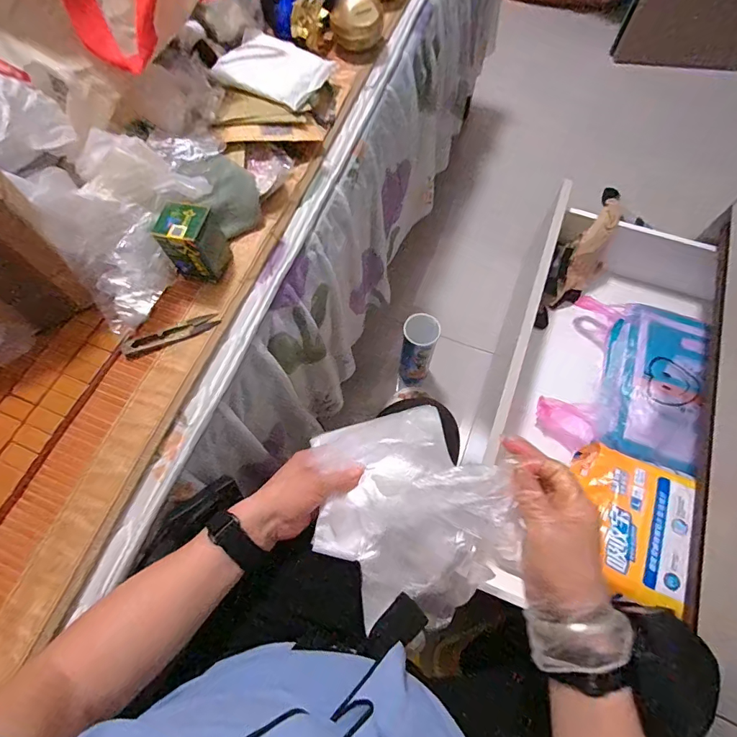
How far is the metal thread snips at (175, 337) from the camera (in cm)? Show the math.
Edge pixels: (121, 351), (221, 320)
Physical size ≈ 11.2 cm
Size in pixels = √((221 − 121)² + (351 − 320)²) = 105 px
Focal length ≈ 420 px
Distance = focal length × physical size / size in pixels = 420 × 11.2 / 105 = 44.8 cm
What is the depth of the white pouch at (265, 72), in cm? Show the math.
Edge pixels: (226, 52), (320, 88)
Physical size ≈ 13.0 cm
Size in pixels = √((320 − 226)² + (88 − 52)²) = 101 px
Distance = focal length × physical size / size in pixels = 420 × 13.0 / 101 = 54.1 cm
